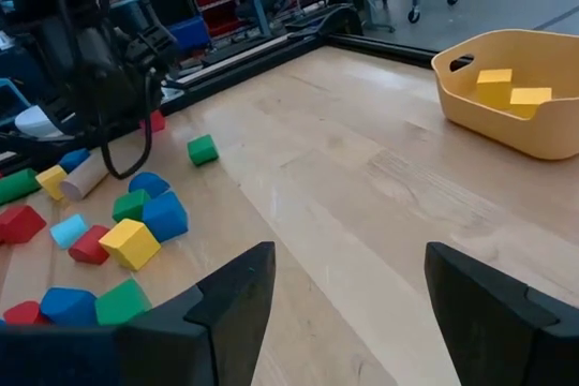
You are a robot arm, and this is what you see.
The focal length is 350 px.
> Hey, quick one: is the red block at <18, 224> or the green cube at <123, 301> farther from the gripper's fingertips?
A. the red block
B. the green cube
A
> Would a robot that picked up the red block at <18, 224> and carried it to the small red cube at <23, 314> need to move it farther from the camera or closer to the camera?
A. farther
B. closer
B
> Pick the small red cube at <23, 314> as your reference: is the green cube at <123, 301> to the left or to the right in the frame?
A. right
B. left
A
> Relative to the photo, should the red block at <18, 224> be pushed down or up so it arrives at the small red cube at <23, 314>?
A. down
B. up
A
